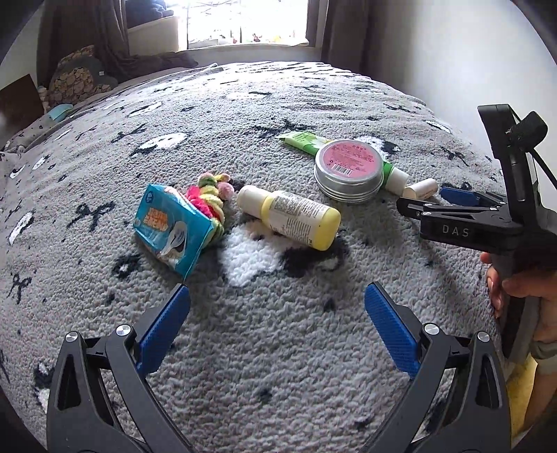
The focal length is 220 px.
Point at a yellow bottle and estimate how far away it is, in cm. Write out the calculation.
Location: (288, 216)
Opposite edges: (279, 234), (294, 194)
Size in the image = √((294 − 279)² + (234 − 194)²) = 43 px
Physical size ≈ 3.1 cm
Depth = focal length × physical size / size in the image = 220 × 3.1 / 43 = 15.9 cm
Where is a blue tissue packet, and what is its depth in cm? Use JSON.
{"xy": [171, 231], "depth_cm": 13.5}
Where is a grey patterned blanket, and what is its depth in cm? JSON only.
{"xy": [278, 348], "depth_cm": 10.9}
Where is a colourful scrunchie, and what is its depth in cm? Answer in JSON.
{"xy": [208, 194], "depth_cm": 16.5}
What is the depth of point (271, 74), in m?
0.565
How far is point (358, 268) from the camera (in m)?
0.147
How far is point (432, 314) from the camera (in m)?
0.116
